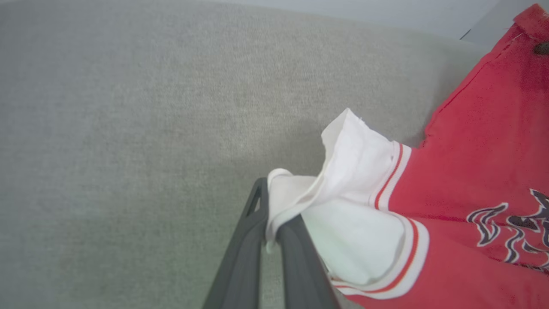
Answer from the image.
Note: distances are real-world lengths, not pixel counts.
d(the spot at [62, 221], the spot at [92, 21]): 194 mm.
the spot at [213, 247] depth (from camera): 142 mm.
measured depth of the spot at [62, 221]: 133 mm.
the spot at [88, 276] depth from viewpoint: 125 mm.
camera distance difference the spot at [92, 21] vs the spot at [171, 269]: 65 mm.
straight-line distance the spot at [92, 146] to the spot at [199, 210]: 95 mm.
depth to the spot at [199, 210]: 149 mm.
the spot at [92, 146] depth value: 152 mm.
